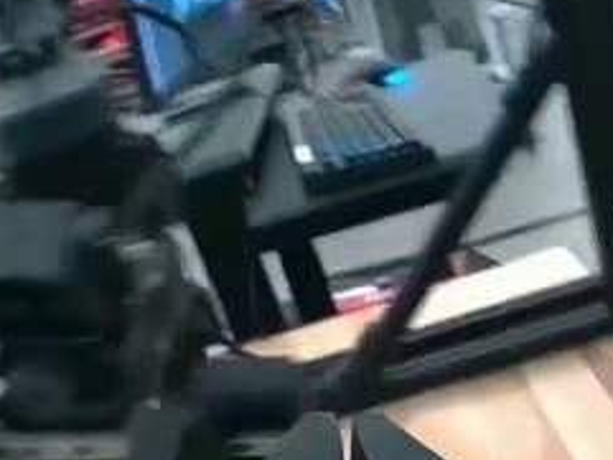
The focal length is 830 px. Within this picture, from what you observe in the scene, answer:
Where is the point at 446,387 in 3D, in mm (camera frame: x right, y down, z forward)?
(110, 126, 651)

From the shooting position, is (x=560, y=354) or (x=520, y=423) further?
(x=560, y=354)

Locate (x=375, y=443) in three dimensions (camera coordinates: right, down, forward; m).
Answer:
(0.008, 0.025, 0.093)

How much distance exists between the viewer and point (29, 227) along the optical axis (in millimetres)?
282

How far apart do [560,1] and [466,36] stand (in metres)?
3.216

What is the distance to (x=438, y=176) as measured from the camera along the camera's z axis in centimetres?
96.2

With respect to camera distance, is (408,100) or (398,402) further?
(408,100)

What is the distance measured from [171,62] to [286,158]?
243mm

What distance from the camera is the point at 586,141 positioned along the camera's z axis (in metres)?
0.595

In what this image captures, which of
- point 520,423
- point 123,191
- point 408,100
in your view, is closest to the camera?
point 123,191

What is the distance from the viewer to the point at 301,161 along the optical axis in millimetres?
1025

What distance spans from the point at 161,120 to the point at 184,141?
0.179m

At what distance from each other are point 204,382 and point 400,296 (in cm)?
36.4

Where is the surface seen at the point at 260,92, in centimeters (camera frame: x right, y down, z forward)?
(-7.2, -20.7, 127.9)

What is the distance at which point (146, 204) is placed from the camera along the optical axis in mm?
354

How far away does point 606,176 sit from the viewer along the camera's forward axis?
0.602 metres

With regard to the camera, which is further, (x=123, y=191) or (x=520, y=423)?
(x=520, y=423)

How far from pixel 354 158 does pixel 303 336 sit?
0.268m

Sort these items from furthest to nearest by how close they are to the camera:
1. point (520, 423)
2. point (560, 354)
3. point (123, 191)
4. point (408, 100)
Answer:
point (408, 100)
point (560, 354)
point (520, 423)
point (123, 191)

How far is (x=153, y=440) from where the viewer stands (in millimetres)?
264

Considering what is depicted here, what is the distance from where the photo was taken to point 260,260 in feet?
3.346

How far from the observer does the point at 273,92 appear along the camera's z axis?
1290 mm

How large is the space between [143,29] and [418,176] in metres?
0.347
